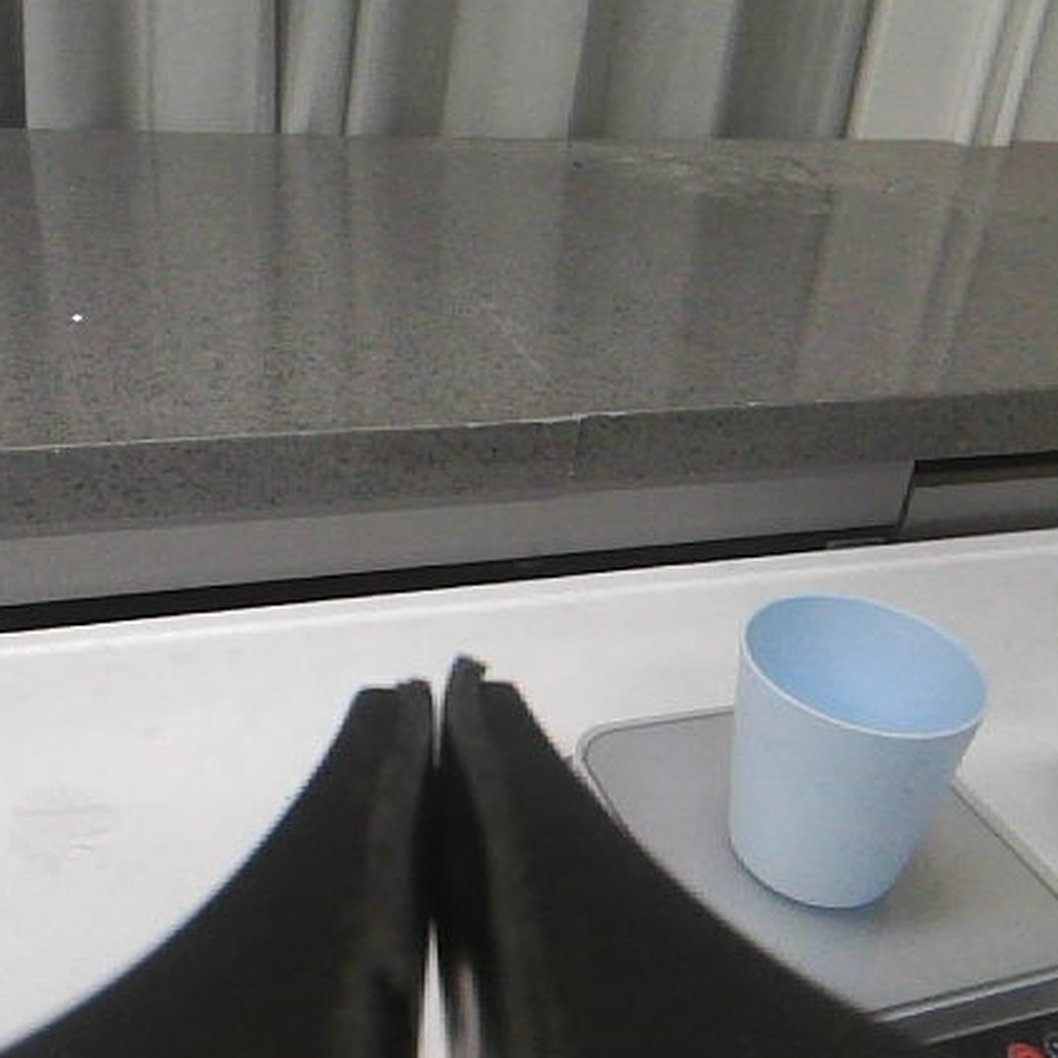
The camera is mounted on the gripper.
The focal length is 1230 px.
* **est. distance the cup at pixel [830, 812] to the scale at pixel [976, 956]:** 0.073 m
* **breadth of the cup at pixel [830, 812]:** 0.066 m
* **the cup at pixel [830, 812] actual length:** 0.097 m
